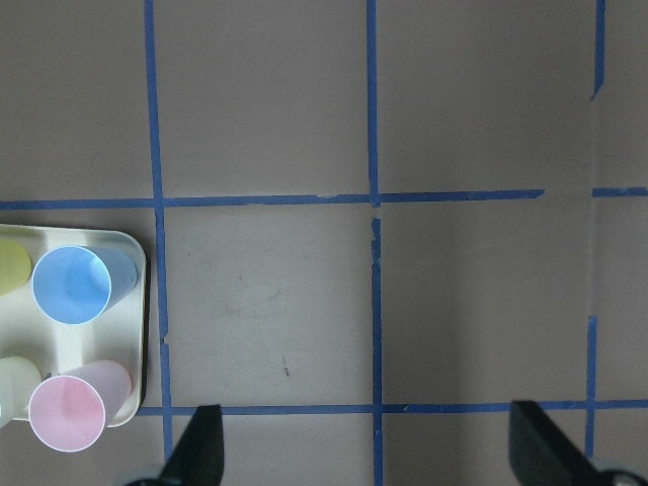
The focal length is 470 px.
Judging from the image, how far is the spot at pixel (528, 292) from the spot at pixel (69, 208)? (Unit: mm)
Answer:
~521 mm
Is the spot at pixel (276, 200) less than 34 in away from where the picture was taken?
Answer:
Yes.
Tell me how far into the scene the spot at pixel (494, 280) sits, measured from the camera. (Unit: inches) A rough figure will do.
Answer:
The spot at pixel (494, 280) sits about 21 in away.
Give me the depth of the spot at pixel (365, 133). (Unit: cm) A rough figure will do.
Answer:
Depth: 51 cm.
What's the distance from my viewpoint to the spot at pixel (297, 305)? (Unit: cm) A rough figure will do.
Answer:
Looks like 53 cm.
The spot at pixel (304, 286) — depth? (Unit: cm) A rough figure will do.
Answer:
53 cm or so.
